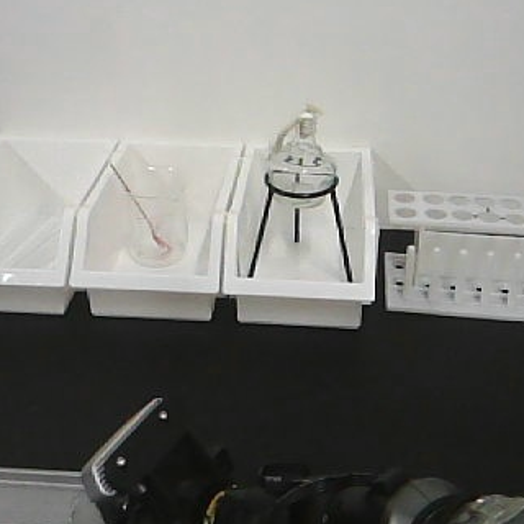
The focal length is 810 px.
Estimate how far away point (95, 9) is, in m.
0.942
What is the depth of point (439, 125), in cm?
96.1
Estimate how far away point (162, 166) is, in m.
1.005
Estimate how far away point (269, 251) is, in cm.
97.4
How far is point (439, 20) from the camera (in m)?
0.917
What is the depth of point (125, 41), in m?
0.956
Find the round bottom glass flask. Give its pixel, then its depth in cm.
(302, 174), 90.4 cm
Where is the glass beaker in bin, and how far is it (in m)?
(158, 195), 1.015 m
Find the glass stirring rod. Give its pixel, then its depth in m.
(159, 239), 0.966 m
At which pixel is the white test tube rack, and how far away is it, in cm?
(472, 254), 90.0 cm
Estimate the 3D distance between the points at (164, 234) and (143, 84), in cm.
18.5
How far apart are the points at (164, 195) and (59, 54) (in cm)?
21.4
